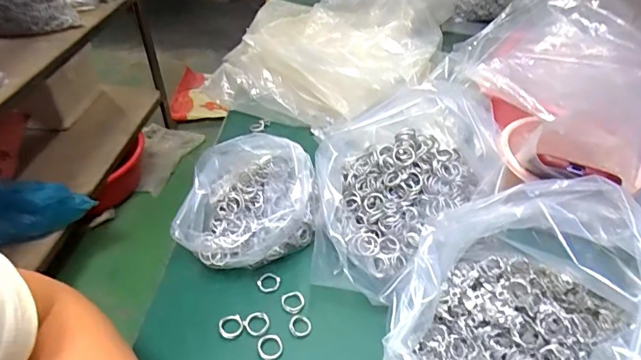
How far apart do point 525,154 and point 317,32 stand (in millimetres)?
492

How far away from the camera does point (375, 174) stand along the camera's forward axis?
48.4cm

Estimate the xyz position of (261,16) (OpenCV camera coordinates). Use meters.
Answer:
(-0.123, -0.345, 0.952)

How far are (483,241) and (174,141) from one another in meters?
1.473

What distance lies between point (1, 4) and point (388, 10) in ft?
3.020

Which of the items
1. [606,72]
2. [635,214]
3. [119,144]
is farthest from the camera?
[119,144]

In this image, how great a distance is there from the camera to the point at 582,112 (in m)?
0.522

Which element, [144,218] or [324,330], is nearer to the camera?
[324,330]

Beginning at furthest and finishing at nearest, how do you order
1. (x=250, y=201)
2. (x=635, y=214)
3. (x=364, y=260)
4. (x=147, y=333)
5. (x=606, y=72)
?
(x=606, y=72), (x=250, y=201), (x=364, y=260), (x=147, y=333), (x=635, y=214)

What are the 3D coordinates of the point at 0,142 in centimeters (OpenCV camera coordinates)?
(-88.0, -10.3, 124.5)

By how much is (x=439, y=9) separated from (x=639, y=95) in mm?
450

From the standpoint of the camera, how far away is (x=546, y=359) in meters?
0.338

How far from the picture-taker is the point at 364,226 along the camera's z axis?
0.472 metres

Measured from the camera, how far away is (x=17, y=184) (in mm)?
1088

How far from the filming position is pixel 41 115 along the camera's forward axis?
1364 millimetres

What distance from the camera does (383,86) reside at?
663 millimetres

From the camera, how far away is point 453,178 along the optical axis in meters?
0.485

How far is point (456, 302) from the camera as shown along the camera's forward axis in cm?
37.2

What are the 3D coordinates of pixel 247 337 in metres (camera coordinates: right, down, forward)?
(-0.067, 0.144, 0.415)

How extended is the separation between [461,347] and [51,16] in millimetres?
1198

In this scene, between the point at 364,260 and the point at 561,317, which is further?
the point at 364,260

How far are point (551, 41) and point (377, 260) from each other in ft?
1.348

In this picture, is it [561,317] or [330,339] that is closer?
[561,317]
